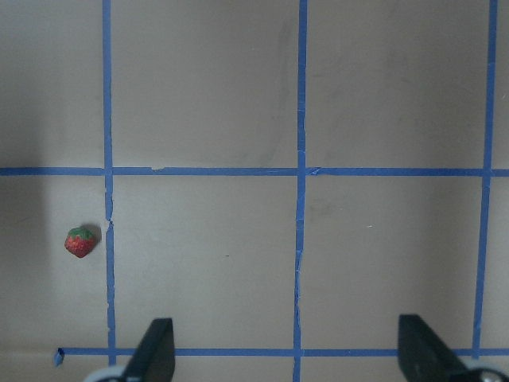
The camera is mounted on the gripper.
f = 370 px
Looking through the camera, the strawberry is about 44.4 centimeters away.
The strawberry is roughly 3.4 centimeters across.
